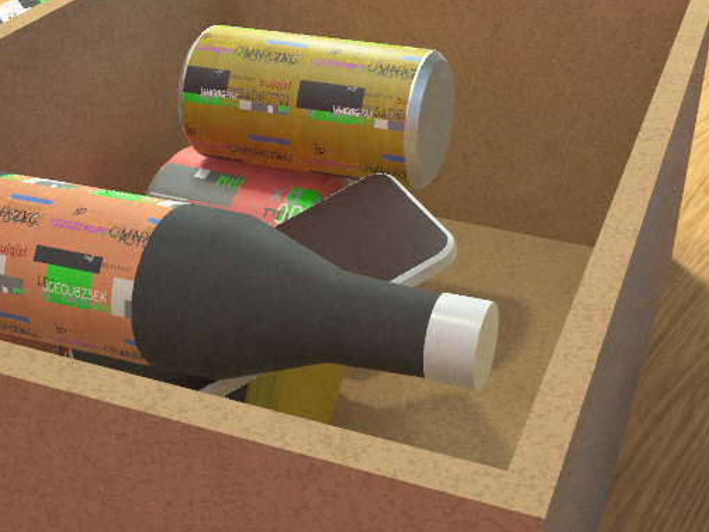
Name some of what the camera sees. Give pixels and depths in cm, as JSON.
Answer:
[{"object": "can", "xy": [317, 104], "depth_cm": 48.8}, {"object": "bottle", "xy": [151, 280], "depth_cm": 36.0}]

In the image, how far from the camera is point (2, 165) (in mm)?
491

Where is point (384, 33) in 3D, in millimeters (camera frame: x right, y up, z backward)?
(18, 136, -619)

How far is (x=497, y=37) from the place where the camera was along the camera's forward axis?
594 mm

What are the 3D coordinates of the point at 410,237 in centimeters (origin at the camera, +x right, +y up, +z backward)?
(2.2, 1.2, -42.4)

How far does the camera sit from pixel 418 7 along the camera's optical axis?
60.3 centimetres

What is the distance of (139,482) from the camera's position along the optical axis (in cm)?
27.9

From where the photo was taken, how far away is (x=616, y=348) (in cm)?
34.1

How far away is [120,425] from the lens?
27.0 centimetres

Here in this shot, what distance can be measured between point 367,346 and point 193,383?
0.273 ft

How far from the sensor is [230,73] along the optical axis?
50.3cm

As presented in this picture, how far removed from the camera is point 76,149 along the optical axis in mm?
543
